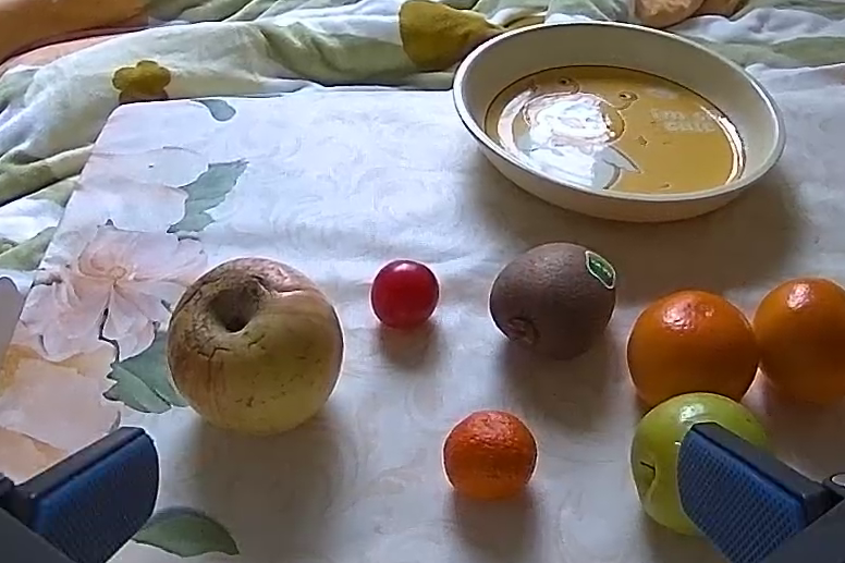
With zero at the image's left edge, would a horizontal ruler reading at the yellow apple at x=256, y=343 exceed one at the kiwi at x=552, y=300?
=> No
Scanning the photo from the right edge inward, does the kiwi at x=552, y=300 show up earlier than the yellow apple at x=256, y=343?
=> Yes
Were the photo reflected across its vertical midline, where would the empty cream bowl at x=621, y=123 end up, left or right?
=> Left
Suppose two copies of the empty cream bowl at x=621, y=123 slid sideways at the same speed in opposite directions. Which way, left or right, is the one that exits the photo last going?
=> Left
